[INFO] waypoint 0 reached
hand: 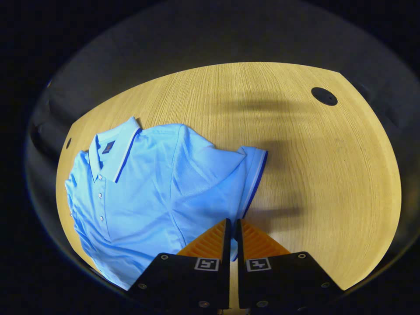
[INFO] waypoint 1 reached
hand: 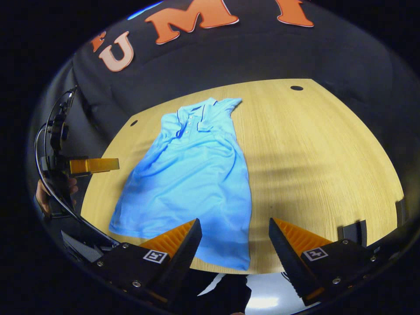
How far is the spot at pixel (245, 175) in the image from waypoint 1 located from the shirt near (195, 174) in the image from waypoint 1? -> Best guess: 0.104 m.
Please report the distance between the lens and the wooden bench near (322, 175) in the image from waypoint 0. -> It's 0.123 m away.
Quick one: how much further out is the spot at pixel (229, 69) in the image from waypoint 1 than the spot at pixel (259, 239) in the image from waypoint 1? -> The spot at pixel (229, 69) in the image from waypoint 1 is farther by 0.325 m.
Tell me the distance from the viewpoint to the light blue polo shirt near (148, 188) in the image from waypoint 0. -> Somewhere near 0.173 m.
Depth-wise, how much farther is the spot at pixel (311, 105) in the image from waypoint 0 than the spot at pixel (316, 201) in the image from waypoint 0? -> 0.042 m farther.
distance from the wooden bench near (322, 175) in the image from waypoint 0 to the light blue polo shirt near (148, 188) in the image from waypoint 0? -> Around 0.222 m, point to point.
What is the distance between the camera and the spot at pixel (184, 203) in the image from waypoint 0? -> It's 0.154 m away.
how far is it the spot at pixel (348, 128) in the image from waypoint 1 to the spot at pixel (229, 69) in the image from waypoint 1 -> Roughly 0.519 m in a straight line.
